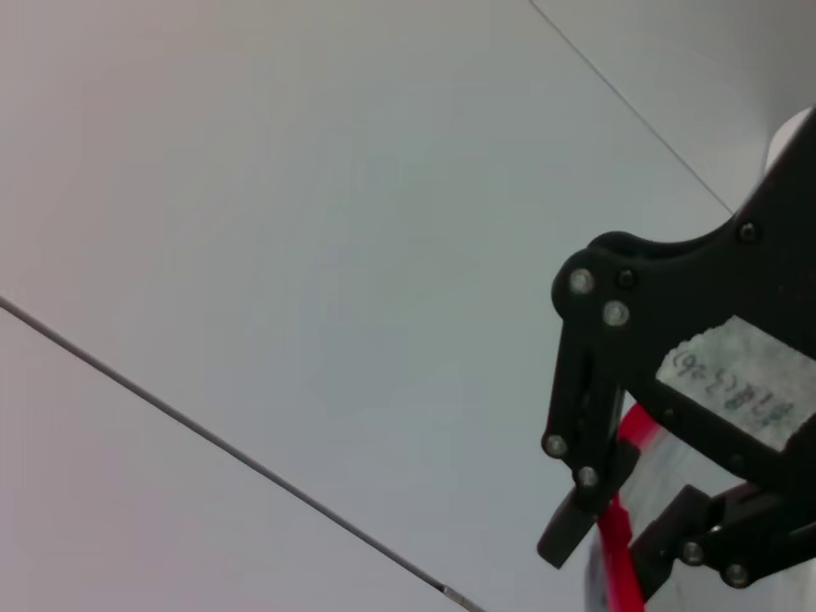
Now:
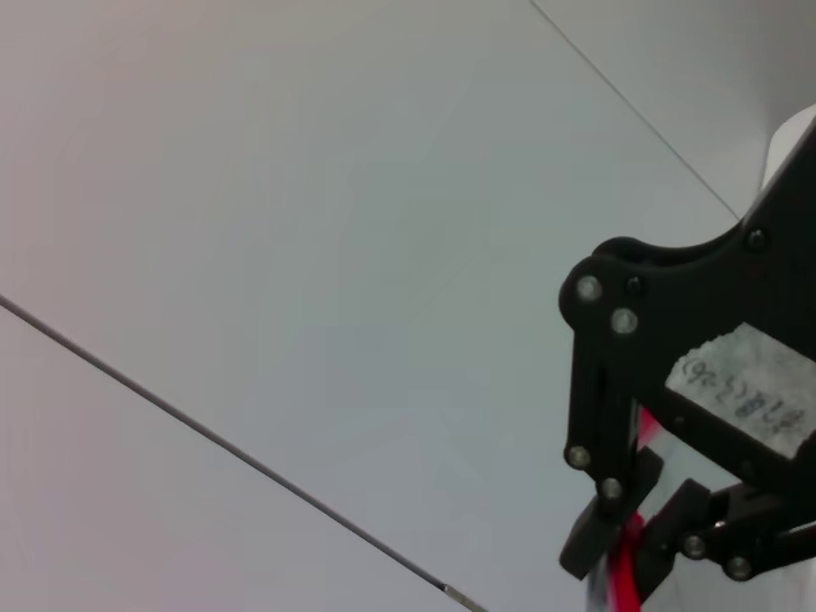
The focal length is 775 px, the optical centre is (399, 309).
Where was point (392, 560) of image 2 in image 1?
[391, 561]
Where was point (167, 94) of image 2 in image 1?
[167, 93]
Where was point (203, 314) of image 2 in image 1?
[202, 314]
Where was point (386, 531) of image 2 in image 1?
[386, 532]
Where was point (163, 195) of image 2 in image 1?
[163, 195]
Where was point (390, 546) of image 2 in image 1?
[390, 547]
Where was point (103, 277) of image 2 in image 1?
[102, 277]
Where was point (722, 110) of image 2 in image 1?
[722, 109]
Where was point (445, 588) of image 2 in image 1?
[444, 589]
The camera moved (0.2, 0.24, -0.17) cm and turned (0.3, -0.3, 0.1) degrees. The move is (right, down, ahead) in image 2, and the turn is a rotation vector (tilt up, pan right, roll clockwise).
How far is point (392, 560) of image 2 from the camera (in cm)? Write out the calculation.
Match in image 1: (391, 561)
Lens distortion: small
Without the rotation = (391, 561) rotated by (-0.3, 0.3, -0.1) degrees = (395, 565)
Shift in y = 565 - 560 = 5 px, too small to triangulate
Estimated depth ≈ 38.7 cm
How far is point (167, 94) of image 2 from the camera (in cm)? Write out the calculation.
Match in image 1: (167, 93)
Lens distortion: small
Without the rotation = (167, 93) rotated by (-0.3, 0.3, -0.1) degrees = (171, 98)
Shift in x = 171 - 167 = 4 px, too small to triangulate
Estimated depth ≈ 37.9 cm
